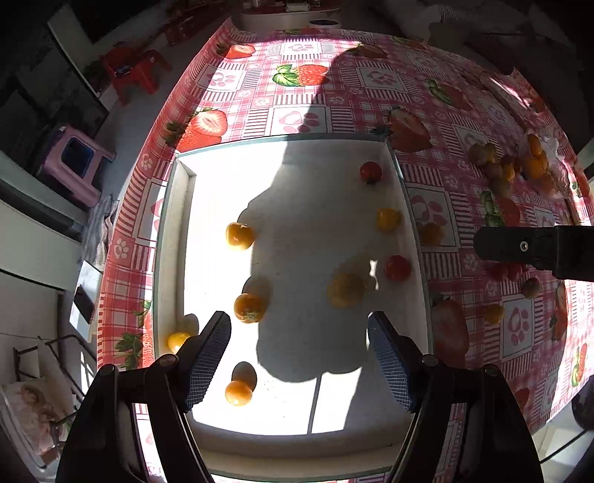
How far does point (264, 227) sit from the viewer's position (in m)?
0.19

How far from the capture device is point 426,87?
0.762 feet

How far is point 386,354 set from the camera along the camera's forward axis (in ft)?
0.28

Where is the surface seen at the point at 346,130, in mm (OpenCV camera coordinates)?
(52, -133, 219)

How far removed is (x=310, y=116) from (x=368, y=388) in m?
0.28

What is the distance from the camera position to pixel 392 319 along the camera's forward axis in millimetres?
164

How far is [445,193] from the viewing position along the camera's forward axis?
18.9 centimetres

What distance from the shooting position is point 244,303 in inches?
6.38

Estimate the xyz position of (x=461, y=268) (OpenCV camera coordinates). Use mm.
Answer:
(147, 14, 170)

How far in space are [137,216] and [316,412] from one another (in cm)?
24.3

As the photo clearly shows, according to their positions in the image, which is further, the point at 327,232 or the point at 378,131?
the point at 378,131

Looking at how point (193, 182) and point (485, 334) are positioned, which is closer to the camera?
point (485, 334)

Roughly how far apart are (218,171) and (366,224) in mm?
156

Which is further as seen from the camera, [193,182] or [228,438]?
[193,182]

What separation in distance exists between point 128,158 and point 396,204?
4.995 ft

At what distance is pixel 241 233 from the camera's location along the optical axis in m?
0.18

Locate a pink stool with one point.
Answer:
(74, 164)

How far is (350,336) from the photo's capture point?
164 millimetres

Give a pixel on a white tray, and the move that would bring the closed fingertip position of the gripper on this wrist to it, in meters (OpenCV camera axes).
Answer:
(167,242), offset (-0.120, -0.045, 0.054)
